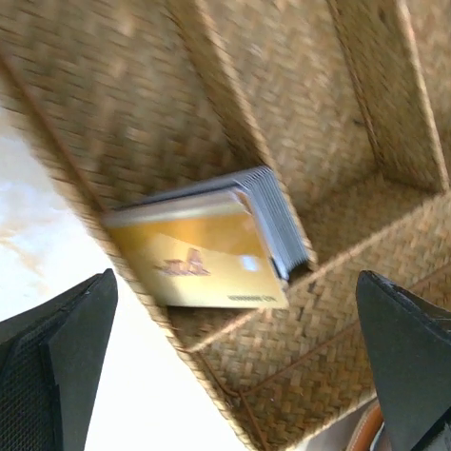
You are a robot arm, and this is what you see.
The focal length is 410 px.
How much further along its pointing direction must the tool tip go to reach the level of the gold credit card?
approx. 3cm
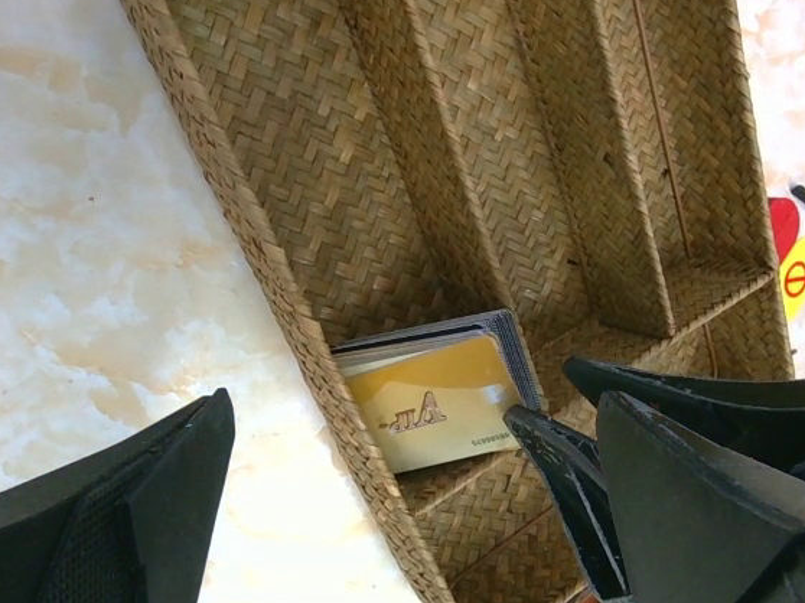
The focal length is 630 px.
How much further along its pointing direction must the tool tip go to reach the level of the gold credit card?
approx. 7cm
